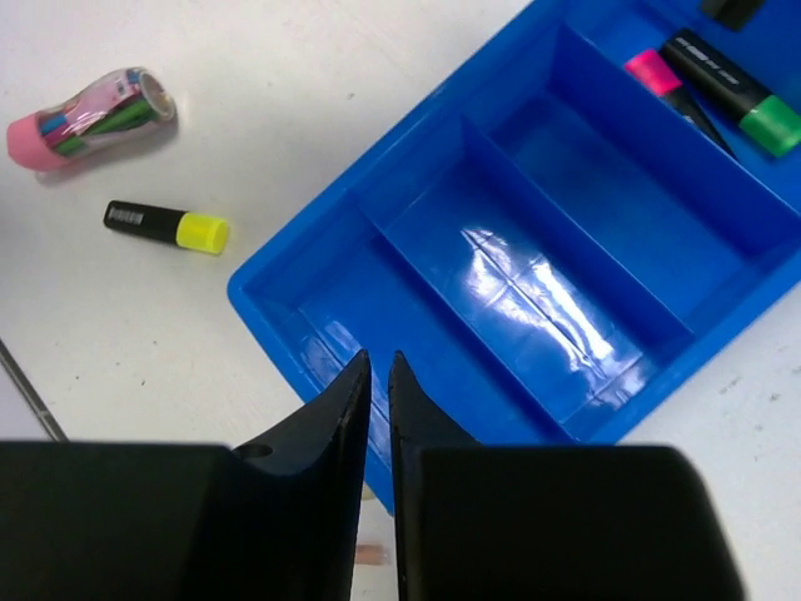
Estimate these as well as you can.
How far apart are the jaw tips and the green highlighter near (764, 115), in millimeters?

307 mm

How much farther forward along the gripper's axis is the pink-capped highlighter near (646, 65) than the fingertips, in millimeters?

244 mm

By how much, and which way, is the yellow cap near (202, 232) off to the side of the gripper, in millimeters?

left: 143 mm

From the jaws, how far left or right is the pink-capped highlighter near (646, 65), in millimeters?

right: 166 mm

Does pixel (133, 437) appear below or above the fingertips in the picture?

below

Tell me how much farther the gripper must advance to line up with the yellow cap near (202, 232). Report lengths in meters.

0.191 m

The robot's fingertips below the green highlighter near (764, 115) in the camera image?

yes

